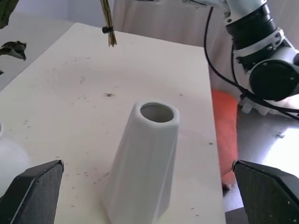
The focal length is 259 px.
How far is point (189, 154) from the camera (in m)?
0.39
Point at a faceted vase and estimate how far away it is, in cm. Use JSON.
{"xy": [143, 169], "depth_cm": 23.0}
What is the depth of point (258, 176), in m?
0.09
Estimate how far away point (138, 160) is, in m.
0.23
